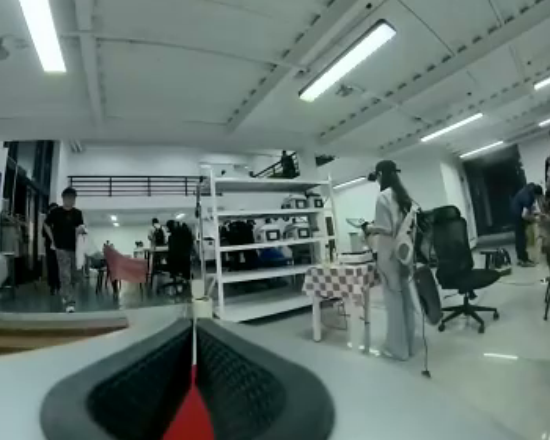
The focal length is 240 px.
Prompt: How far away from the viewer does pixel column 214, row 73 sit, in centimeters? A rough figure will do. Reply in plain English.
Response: Looking through the camera, pixel column 214, row 73 is about 234 cm away.

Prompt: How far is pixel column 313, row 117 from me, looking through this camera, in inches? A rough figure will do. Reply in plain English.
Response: The camera is separated from pixel column 313, row 117 by 154 in.

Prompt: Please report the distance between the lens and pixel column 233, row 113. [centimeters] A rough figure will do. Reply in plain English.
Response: Along the camera's viewing axis, pixel column 233, row 113 is 330 cm out.

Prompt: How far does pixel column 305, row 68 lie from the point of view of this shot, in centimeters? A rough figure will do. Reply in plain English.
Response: Pixel column 305, row 68 lies at roughly 233 cm from the camera.

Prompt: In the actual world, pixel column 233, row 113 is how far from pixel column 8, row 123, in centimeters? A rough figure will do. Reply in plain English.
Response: The distance of pixel column 233, row 113 from pixel column 8, row 123 is about 332 cm.

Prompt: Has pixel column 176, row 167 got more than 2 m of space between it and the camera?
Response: yes

